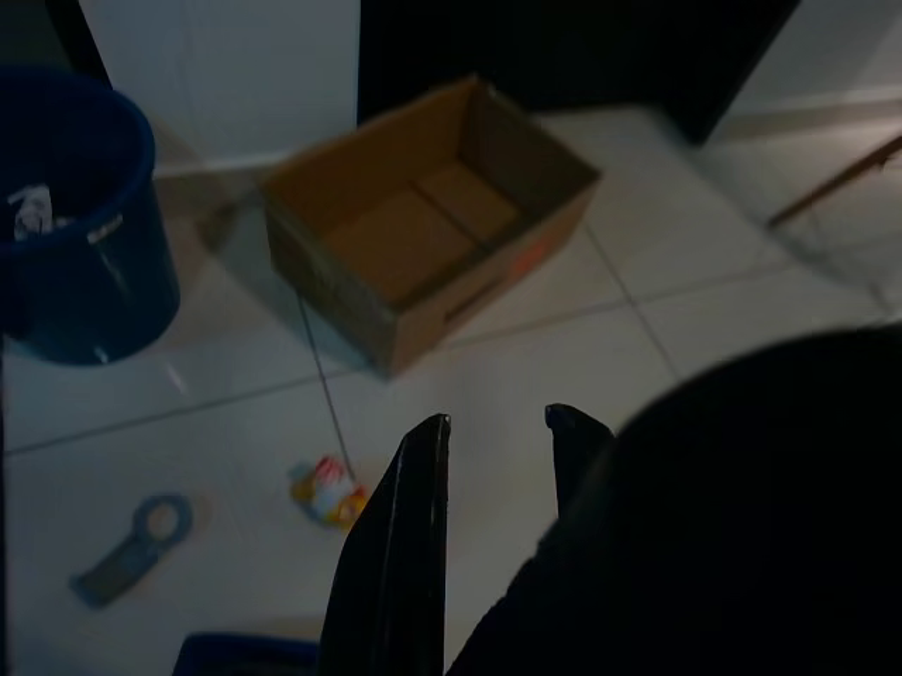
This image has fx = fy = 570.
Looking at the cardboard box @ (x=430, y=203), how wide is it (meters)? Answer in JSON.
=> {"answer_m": 0.338}
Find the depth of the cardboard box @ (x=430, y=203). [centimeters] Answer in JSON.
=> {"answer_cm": 105.4}
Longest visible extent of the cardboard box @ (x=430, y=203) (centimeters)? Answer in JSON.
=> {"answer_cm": 48.0}
